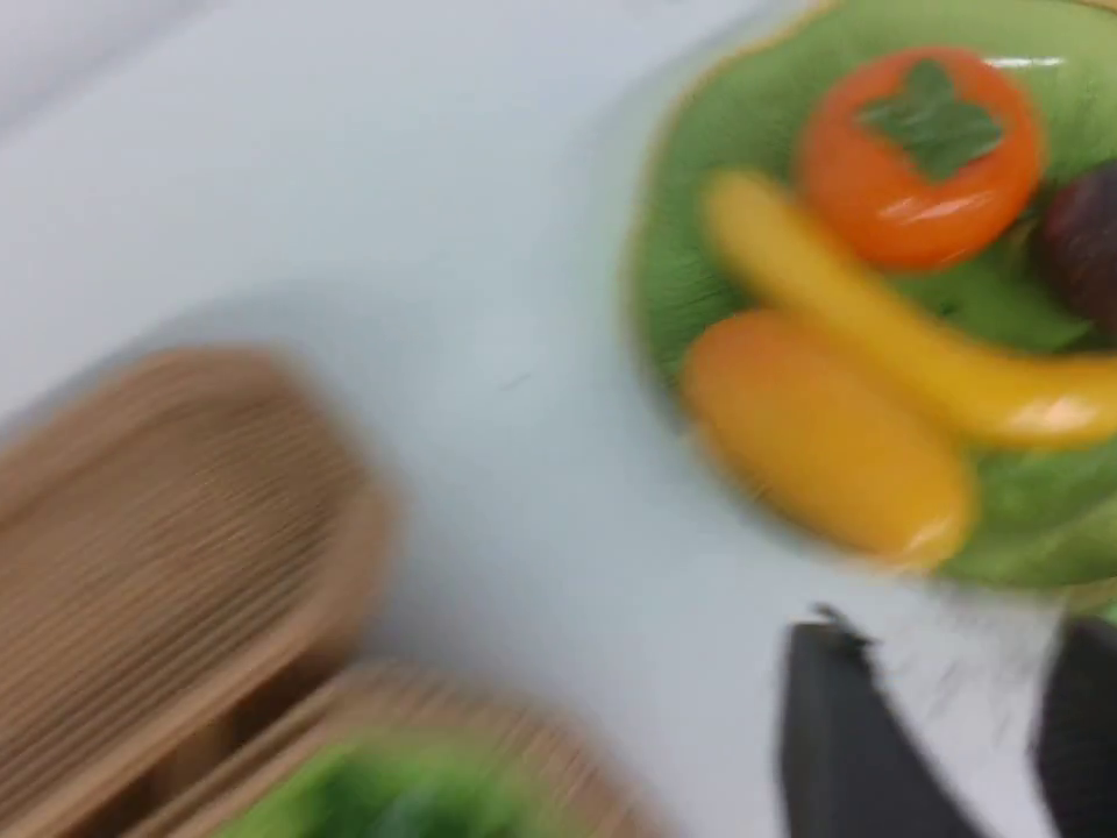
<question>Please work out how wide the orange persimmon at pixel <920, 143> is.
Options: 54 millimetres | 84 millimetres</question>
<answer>84 millimetres</answer>
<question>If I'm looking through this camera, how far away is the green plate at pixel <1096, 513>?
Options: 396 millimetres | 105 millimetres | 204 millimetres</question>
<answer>396 millimetres</answer>
